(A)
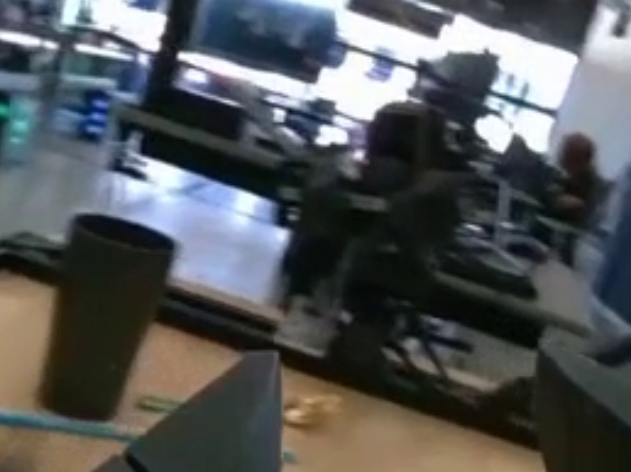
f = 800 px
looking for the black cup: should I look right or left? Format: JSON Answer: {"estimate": "left"}
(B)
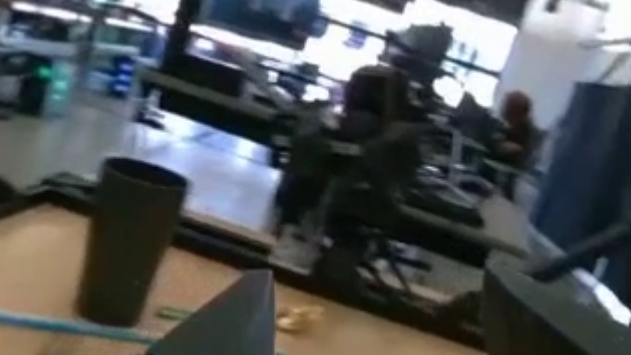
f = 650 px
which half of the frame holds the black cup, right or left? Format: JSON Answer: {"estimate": "left"}
